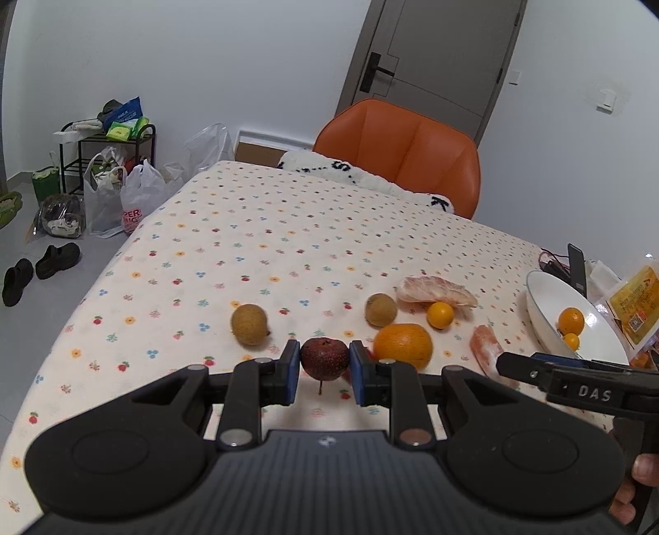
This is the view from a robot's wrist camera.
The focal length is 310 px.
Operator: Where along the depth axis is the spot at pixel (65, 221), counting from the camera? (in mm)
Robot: 1138 mm
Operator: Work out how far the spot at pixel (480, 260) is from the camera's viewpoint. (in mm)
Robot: 423 mm
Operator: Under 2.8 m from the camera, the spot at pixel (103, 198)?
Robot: Yes
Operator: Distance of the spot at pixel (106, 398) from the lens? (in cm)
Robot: 13.2 cm
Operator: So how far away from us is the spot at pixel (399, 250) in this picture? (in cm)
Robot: 37.0 cm
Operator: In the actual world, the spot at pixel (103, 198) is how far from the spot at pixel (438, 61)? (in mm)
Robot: 1895 mm
